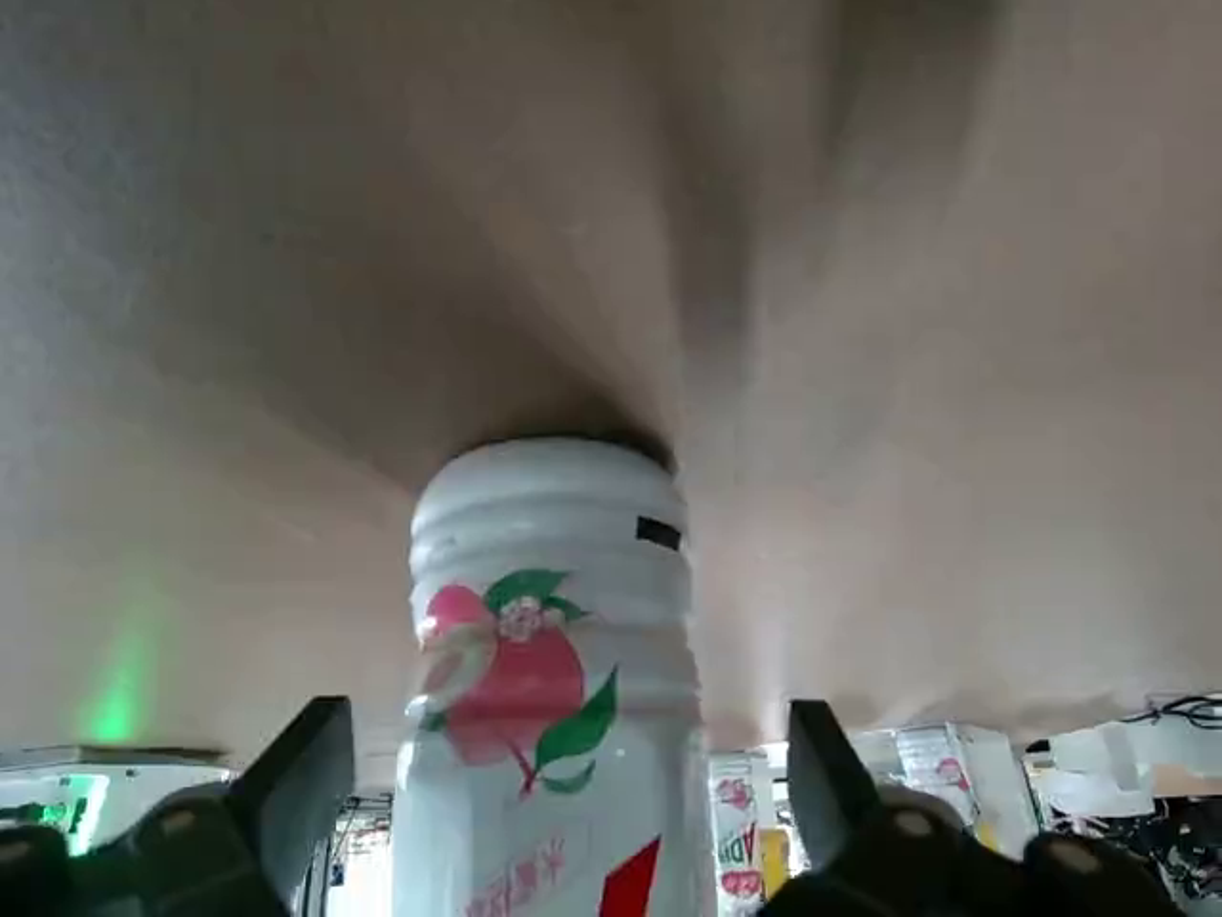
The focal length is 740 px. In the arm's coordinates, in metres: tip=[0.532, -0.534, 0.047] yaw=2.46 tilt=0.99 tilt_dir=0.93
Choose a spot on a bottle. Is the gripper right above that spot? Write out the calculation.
Bottle: at (552, 671)
Spot straight below the gripper: (566, 478)
Gap right in the picture ≈ -0.002 m
Gap up in the picture ≈ 0.026 m, after correcting for the viewing angle (in raw pixels, the point is below the landing spot)
Picture right, in the arm's axes = (cos(yaw), sin(yaw)) = (cos(2.46), sin(2.46)) = (-0.777, 0.630)
Picture up, in the arm's axes = (-sin(yaw), cos(yaw)) = (-0.630, -0.777)
Move = gap right * picture right + gap up * picture up = -0.002 * (-0.777, 0.630) + 0.026 * (-0.630, -0.777) = (-0.015, -0.021) m
Goal = tip + move = (0.532, -0.534) + (-0.015, -0.021) = (0.517, -0.555) m
Length of the move = sqrt((-0.015)^2 + (-0.021)^2) = 0.026 m
Lined up (within 0.02 m)? 0.026 >= 0.02, so no
